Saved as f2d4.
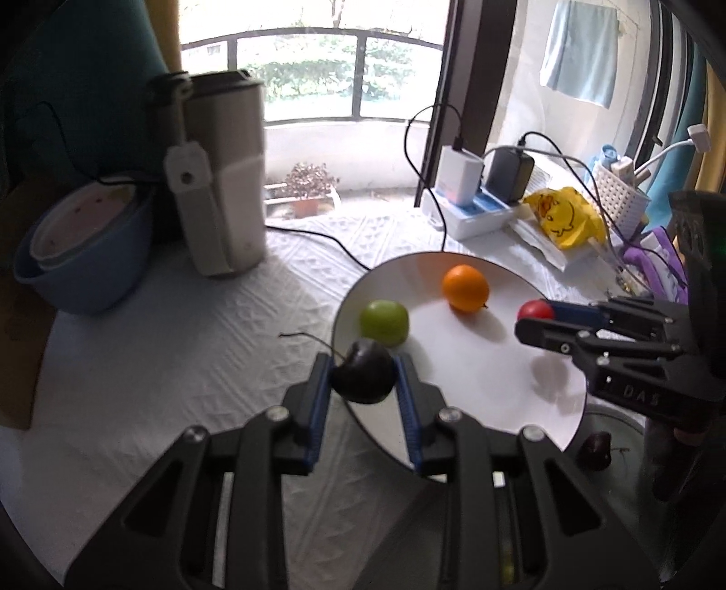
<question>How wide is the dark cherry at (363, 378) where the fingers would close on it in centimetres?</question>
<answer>2.4 cm.</answer>
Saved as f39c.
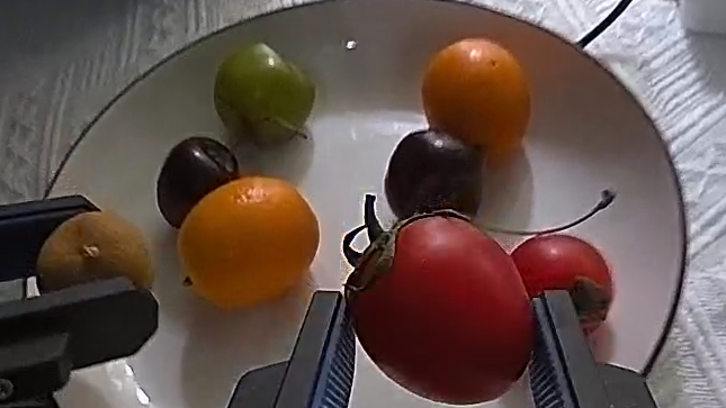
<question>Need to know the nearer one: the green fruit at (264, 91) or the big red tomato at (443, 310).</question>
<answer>The big red tomato.</answer>
